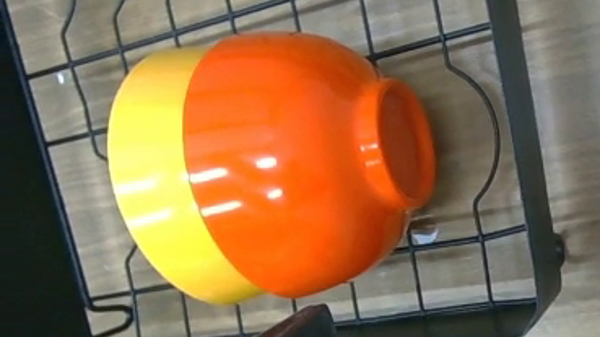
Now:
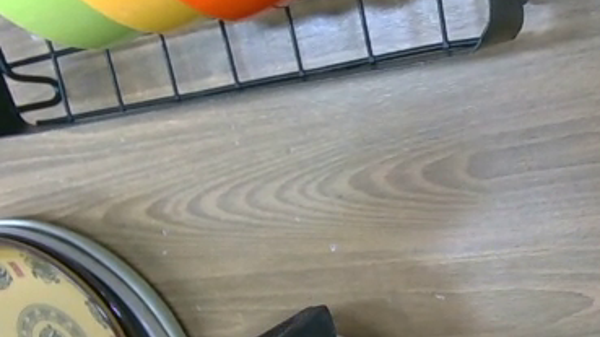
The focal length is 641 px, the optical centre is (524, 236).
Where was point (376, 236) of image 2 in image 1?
out of view
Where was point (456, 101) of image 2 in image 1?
out of view
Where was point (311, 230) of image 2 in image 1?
out of view
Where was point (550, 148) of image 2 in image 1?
out of view
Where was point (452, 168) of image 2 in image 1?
out of view
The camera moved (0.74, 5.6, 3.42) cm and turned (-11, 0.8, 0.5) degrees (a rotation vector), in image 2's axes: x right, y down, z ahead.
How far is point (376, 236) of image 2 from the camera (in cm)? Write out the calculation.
In image 1: out of view, so can't triangulate
Depth by eye: about 34.1 cm
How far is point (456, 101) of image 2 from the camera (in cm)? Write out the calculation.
In image 1: out of view, so can't triangulate
Depth by eye: about 30.3 cm
